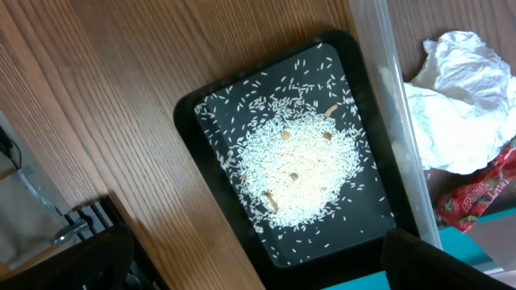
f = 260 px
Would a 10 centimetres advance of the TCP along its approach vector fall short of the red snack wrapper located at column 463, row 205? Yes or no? Yes
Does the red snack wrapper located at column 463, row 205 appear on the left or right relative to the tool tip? right
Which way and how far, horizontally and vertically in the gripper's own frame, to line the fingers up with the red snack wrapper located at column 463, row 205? Right: 21.9 centimetres / down: 11.1 centimetres
